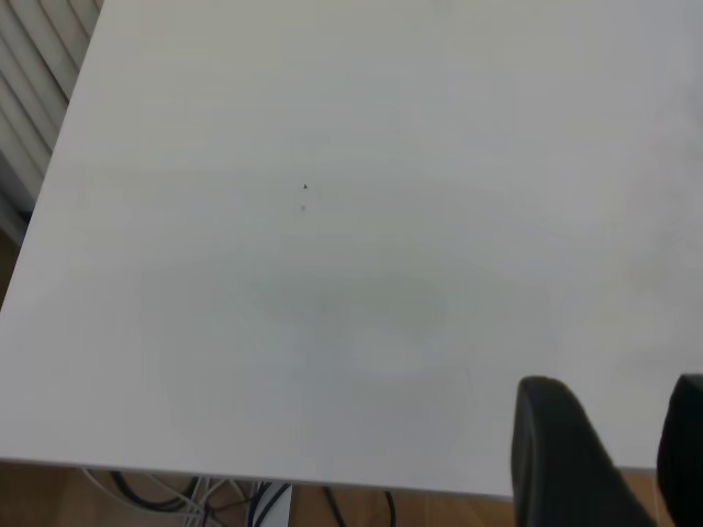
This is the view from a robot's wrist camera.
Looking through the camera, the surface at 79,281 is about 50.6 centimetres away.
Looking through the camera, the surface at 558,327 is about 48.5 centimetres away.
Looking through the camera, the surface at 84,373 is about 47.3 centimetres away.
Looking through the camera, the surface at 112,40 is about 62.1 centimetres away.
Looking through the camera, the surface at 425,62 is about 60.5 centimetres away.
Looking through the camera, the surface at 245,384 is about 46.8 centimetres away.
